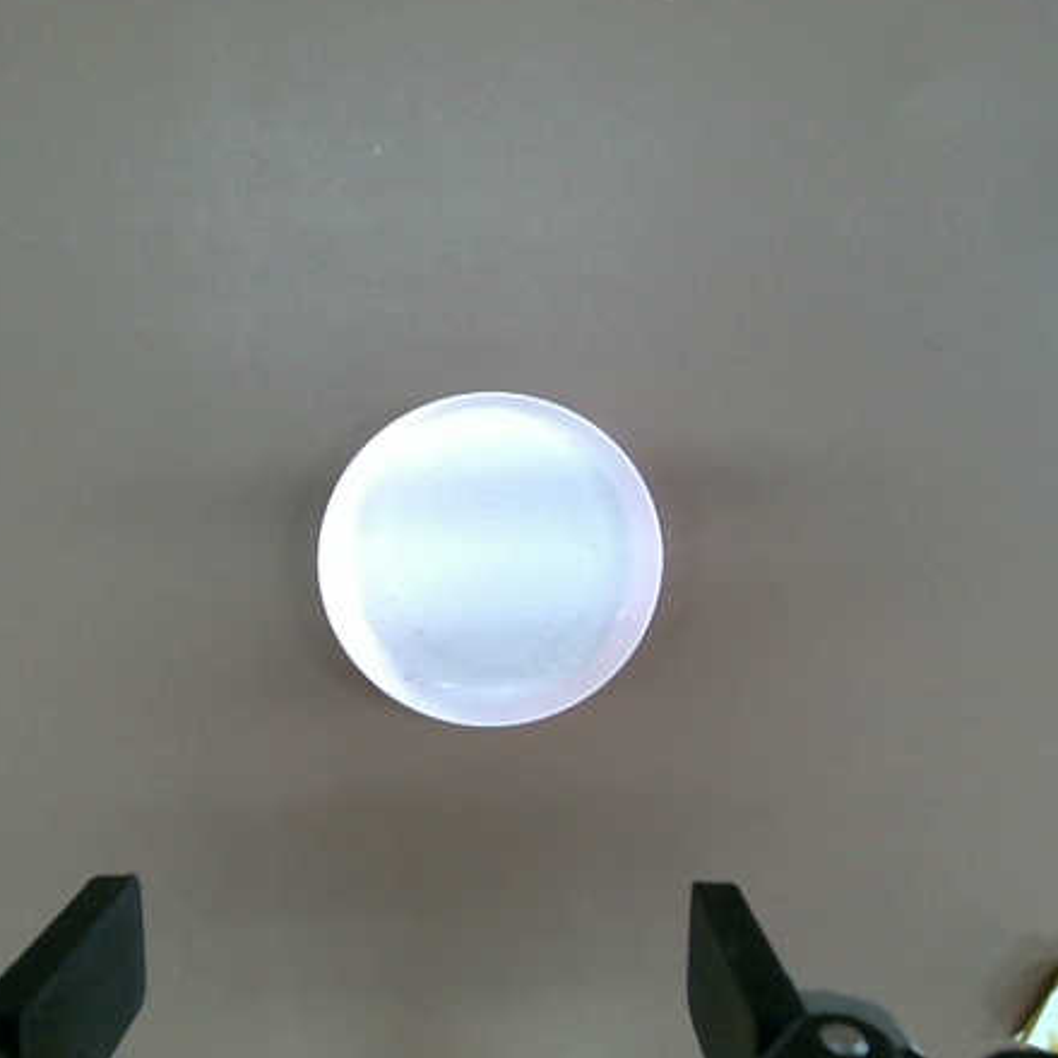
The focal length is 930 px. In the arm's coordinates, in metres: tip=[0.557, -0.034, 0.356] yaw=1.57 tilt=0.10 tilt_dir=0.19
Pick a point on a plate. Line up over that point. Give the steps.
Plate: at (489, 563)
Going straight down, the gripper lands at: (447, 535)
Offset right in the picture ≈ 0.023 m
Offset up in the picture ≈ -0.016 m
Picture right, in the arm's axes = (cos(yaw), sin(yaw)) = (cos(1.57), sin(1.57)) = (0.001, 1.000)
Picture up, in the arm's axes = (-sin(yaw), cos(yaw)) = (-1.000, 0.001)
Move = offset right × picture right + offset up × picture up = 0.023 × (0.001, 1.000) + (-0.016) × (-1.000, 0.001) = (0.016, 0.023) m
Goal = tip + move = (0.557, -0.034) + (0.016, 0.023) = (0.573, -0.011) m
Distance to move = √(0.016² + 0.023²) = 0.028 m
Lined up to begin with (within 0.02 m)? 0.028 ≥ 0.02, so no
